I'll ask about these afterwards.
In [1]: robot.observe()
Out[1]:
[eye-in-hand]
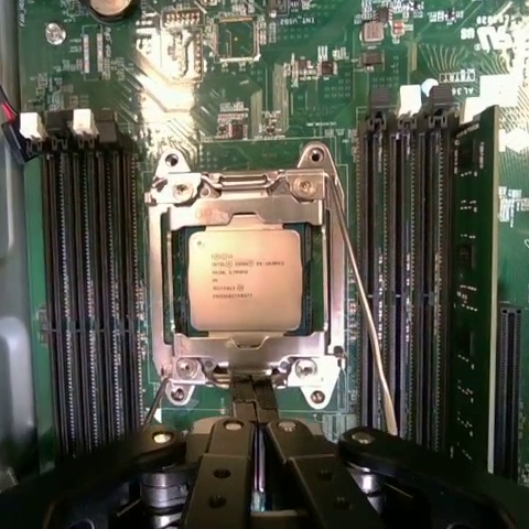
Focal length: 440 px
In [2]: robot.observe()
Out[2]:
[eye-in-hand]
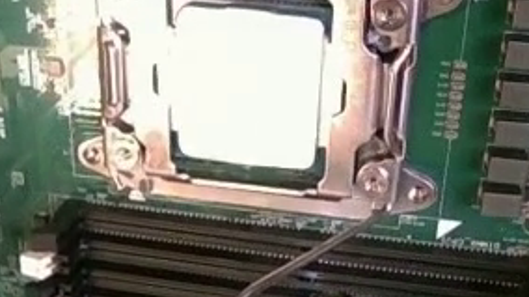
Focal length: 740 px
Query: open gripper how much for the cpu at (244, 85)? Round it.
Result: 0.04 m
